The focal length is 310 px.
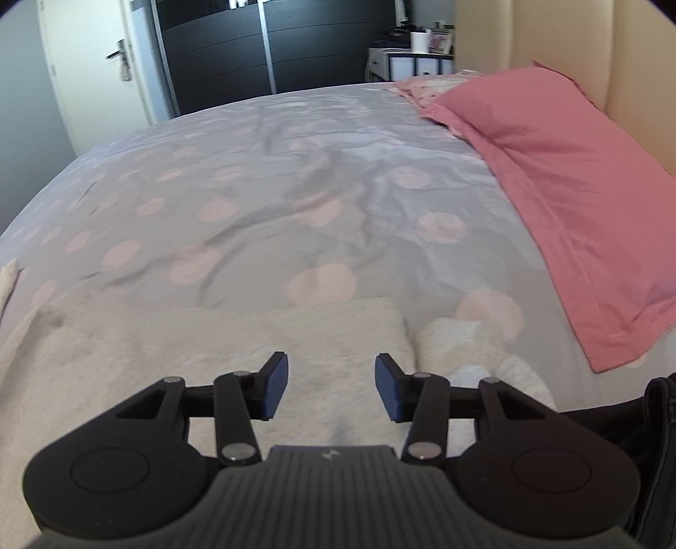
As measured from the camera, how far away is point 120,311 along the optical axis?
0.33 meters

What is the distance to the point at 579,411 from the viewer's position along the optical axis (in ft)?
0.56

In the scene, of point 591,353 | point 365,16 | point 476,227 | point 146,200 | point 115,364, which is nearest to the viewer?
point 591,353

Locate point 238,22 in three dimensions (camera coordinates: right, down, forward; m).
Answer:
(-0.632, -1.740, 1.507)

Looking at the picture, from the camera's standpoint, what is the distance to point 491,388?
0.269 feet

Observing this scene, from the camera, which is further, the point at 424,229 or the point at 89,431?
the point at 424,229

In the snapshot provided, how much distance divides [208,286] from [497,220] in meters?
0.39

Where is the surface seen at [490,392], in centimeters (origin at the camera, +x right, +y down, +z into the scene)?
(4.5, 3.1, 7.9)

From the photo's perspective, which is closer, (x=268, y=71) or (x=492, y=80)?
(x=492, y=80)

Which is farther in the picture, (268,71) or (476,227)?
(268,71)

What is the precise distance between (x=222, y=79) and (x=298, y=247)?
6.889ft

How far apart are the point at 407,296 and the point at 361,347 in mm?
82

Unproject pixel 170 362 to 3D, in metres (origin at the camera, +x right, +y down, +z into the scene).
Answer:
(-0.158, 0.076, 0.274)

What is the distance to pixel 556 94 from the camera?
1.479 ft

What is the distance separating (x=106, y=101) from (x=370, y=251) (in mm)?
2544

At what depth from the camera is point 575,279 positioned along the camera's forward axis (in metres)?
0.29

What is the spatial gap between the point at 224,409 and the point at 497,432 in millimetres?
66

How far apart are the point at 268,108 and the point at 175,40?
1.51m

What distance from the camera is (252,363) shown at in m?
0.27

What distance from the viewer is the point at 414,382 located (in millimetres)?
94

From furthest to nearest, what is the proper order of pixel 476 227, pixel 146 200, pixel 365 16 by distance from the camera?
1. pixel 365 16
2. pixel 146 200
3. pixel 476 227

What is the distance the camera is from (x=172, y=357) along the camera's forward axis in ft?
0.91

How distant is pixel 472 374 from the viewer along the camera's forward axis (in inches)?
8.33
